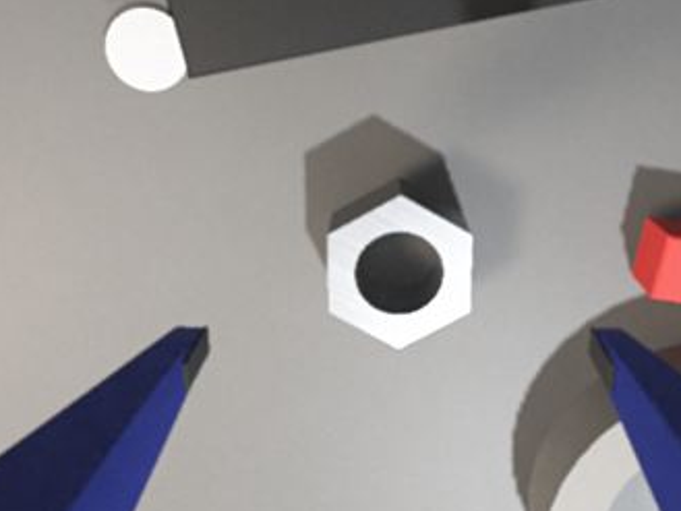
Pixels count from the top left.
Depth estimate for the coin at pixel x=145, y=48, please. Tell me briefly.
Around 8.1 inches.
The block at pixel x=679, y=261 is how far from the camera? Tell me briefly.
I'd estimate 7.9 inches.
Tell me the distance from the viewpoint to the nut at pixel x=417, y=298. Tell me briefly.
That's 8.5 inches.
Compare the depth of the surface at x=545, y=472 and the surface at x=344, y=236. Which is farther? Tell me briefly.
The surface at x=545, y=472, by depth.
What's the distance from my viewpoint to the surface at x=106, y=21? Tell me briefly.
Estimated at 8.1 inches.
